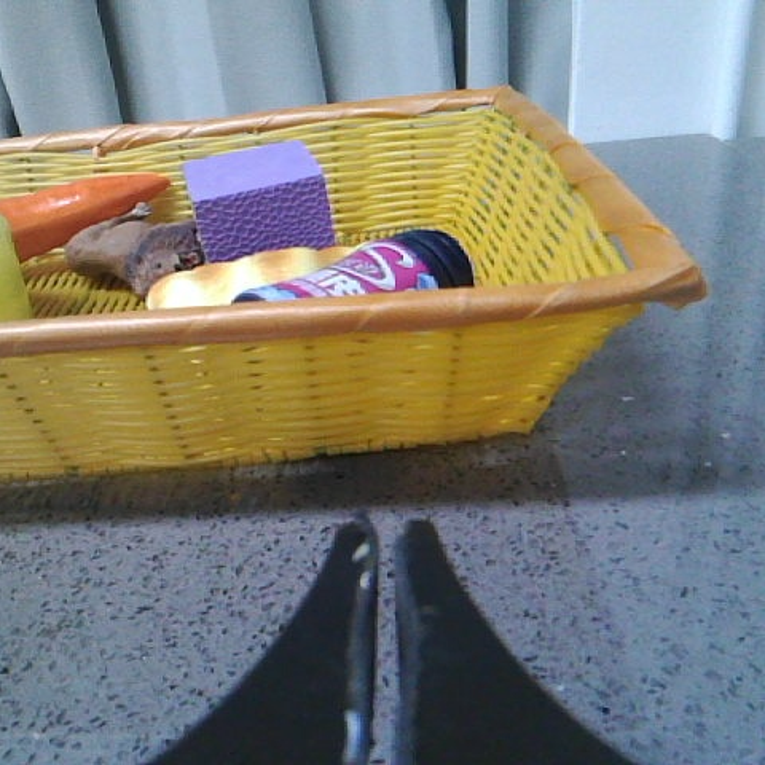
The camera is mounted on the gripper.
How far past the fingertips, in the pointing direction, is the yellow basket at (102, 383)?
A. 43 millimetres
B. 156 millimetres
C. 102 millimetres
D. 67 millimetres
C
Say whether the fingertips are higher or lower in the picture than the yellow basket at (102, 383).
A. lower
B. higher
A
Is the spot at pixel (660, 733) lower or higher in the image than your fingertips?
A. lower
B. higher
A
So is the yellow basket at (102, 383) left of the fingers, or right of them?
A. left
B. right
A
